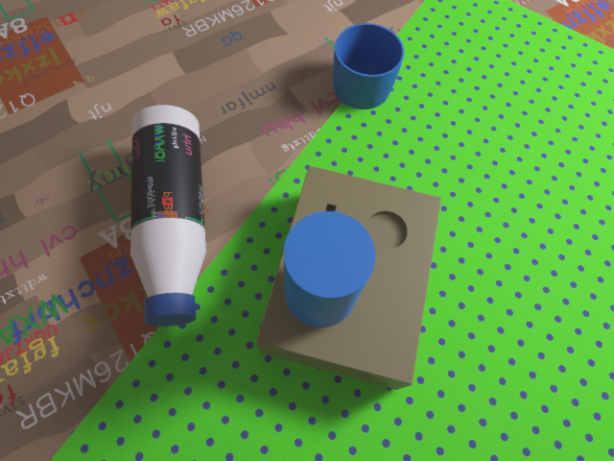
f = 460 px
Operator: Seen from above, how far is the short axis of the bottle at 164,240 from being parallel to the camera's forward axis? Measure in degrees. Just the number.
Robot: 82
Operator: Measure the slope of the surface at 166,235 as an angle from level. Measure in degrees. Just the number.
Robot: 10
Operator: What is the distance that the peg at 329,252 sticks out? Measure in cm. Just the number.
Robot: 6.7
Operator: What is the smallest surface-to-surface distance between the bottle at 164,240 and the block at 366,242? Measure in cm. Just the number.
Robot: 4.2
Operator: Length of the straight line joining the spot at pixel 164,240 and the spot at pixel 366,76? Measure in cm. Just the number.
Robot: 18.5
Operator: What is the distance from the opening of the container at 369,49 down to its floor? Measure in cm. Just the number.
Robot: 3.9
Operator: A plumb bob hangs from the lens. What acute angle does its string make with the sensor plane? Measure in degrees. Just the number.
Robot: 67
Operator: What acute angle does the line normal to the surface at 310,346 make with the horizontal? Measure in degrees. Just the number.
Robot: 90
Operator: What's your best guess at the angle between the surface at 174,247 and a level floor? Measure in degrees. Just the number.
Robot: 28
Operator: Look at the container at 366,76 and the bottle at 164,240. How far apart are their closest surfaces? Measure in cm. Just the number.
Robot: 11.2
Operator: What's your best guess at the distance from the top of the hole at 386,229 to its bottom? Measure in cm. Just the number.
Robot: 0.5
